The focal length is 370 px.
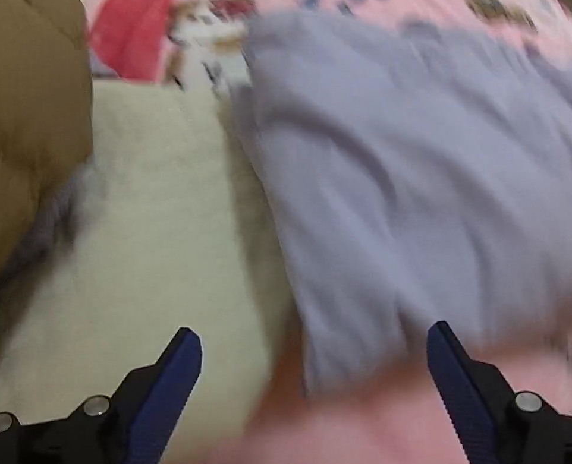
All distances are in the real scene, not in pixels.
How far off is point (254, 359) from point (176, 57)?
0.34 m

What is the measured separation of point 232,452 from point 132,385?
154 mm

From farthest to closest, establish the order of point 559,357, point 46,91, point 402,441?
point 559,357
point 402,441
point 46,91

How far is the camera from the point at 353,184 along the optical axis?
189 mm

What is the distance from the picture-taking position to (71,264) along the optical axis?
0.18 meters

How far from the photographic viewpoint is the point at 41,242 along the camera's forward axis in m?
0.18

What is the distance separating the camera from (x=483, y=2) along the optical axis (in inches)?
21.55

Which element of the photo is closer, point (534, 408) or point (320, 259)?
point (534, 408)

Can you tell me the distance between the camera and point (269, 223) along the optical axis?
0.795 ft

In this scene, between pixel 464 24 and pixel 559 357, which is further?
pixel 464 24

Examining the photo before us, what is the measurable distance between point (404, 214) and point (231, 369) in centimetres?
11.6

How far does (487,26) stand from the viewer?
48.9 centimetres

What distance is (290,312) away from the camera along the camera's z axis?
0.20 meters

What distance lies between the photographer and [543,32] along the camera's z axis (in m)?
0.54

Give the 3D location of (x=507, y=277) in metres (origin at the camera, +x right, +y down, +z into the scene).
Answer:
(0.120, 0.025, 0.172)

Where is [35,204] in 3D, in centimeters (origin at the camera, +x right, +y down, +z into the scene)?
(-11.3, -1.3, 13.6)

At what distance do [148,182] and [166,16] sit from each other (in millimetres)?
310

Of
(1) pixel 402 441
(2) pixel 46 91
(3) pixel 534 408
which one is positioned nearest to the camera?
(3) pixel 534 408

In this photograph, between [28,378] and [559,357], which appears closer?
[28,378]

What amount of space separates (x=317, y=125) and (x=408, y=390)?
0.18 metres

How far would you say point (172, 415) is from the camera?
84 millimetres

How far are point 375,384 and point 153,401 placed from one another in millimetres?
184

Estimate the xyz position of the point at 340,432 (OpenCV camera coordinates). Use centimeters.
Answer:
(3.3, 12.9, 20.9)
